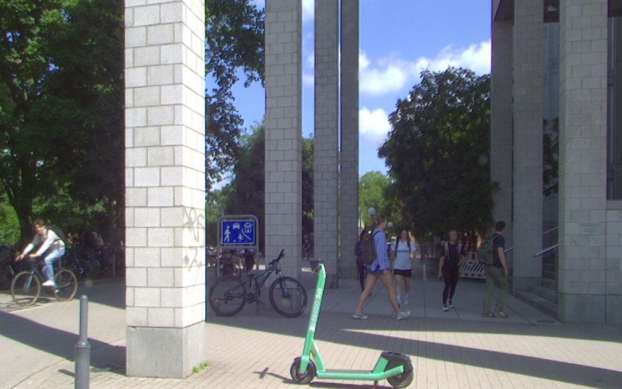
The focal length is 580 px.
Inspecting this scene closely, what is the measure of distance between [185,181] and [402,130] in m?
18.6

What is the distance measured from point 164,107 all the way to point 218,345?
124 inches

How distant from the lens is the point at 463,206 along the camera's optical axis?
69.3ft

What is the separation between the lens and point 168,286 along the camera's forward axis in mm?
5747

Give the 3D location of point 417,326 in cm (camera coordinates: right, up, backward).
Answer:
(164, -198, -900)

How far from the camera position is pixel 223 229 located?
10586 mm

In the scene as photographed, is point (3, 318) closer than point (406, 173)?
Yes

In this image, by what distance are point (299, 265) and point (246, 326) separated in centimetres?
256

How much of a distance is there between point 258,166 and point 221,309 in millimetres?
44258

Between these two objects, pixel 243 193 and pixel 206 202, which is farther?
pixel 243 193

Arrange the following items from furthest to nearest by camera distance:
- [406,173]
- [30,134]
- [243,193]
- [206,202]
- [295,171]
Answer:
[243,193]
[406,173]
[30,134]
[295,171]
[206,202]

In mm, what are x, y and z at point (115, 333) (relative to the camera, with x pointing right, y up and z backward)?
(-2973, -2026, -8423)

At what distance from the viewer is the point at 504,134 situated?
2115 centimetres

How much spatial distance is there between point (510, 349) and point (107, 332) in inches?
226

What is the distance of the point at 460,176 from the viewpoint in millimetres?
22613

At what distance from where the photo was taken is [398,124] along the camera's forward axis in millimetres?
24123

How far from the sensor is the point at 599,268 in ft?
33.5

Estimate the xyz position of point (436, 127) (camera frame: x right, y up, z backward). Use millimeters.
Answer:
(4712, 2402, -22696)

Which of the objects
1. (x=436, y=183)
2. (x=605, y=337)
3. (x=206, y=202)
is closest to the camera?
(x=206, y=202)

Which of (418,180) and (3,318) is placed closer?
(3,318)

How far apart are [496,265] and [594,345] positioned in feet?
11.1

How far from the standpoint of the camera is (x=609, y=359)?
6.71 m

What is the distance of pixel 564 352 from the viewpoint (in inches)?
280
